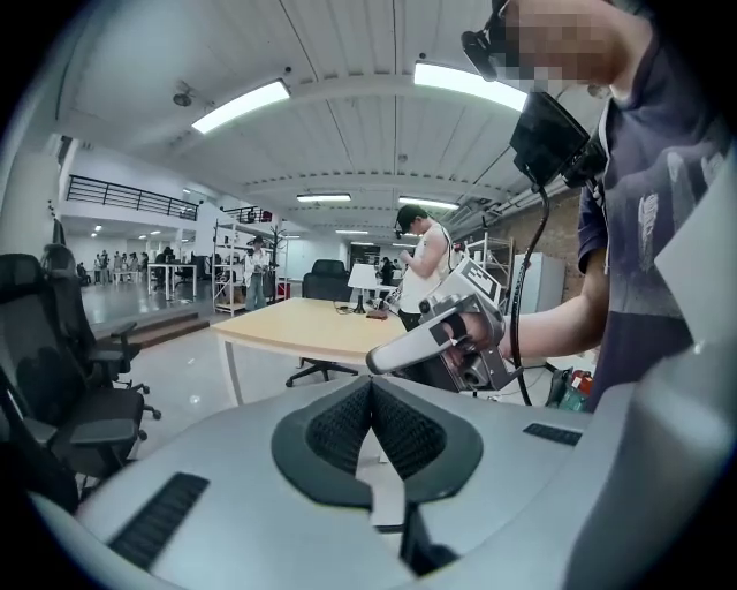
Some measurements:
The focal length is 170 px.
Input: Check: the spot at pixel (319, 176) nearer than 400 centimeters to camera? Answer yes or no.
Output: yes
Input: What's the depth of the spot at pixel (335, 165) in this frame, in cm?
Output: 262.0
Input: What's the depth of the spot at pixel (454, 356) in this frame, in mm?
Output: 152
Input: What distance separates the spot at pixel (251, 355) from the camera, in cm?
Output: 179.4
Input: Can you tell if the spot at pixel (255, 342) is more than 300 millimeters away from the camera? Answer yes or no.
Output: yes
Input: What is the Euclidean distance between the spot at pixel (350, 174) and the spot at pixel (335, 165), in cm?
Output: 37.8
